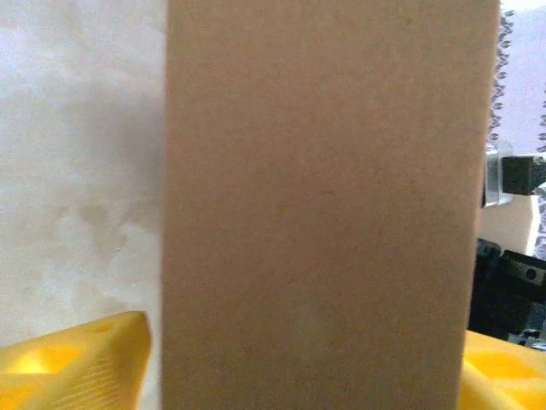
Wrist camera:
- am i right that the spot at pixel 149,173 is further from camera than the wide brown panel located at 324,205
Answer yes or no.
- Yes
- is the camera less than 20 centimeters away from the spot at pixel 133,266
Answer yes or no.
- Yes
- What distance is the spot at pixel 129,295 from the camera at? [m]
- Approx. 0.130 meters
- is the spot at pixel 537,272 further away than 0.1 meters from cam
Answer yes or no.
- Yes
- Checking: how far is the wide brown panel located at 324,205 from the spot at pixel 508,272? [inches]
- Approx. 7.8 inches
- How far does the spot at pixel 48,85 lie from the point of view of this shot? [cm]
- Approx. 9.9 centimeters
